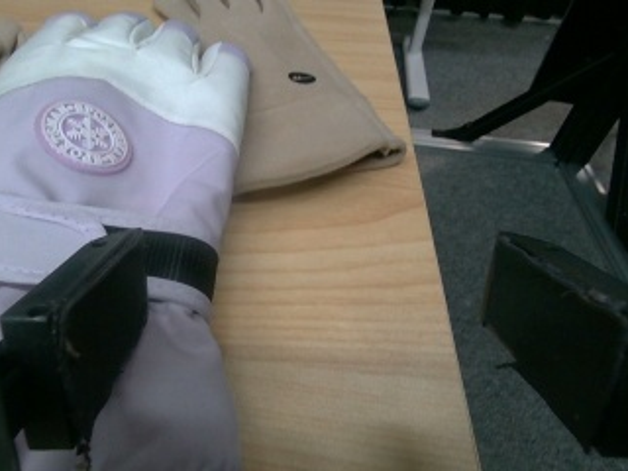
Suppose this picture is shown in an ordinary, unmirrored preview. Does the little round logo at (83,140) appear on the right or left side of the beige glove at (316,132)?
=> left
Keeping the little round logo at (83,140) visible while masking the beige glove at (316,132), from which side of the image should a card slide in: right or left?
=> right
